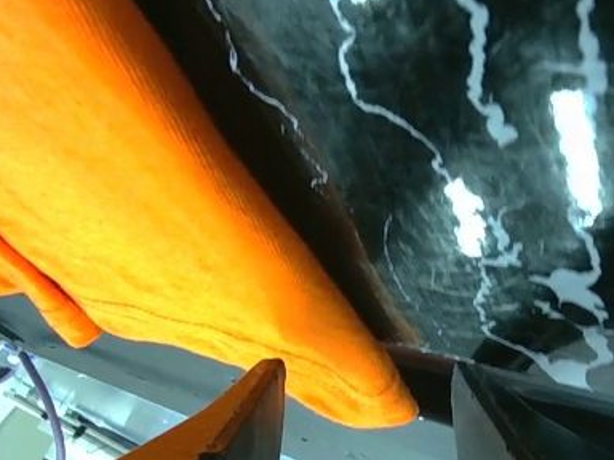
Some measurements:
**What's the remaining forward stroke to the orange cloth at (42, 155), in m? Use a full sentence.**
The remaining forward travel before the fingers are even with the orange cloth at (42, 155) is 0.02 m.

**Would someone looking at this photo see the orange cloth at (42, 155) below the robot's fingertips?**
No.

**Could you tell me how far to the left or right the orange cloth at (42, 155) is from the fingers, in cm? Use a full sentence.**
Taken left-right from the claw, the orange cloth at (42, 155) is located 6 cm to the left.

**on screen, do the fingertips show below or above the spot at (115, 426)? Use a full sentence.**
In the picture, the fingertips are above the spot at (115, 426).

